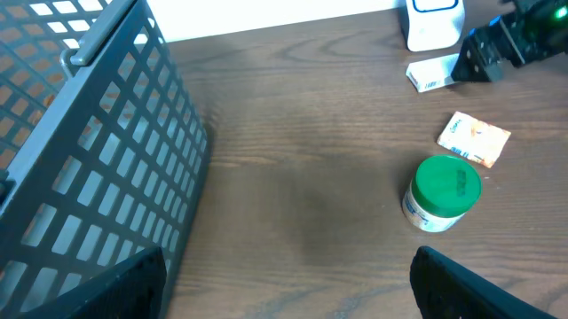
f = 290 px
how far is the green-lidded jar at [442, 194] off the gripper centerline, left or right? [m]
Right: 0.165 m
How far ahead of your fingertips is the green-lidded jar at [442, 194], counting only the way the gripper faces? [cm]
Around 18.6 cm
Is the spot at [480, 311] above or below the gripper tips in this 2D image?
Below
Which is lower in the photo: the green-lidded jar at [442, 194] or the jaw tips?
The jaw tips
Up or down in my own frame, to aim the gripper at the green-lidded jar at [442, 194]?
Down
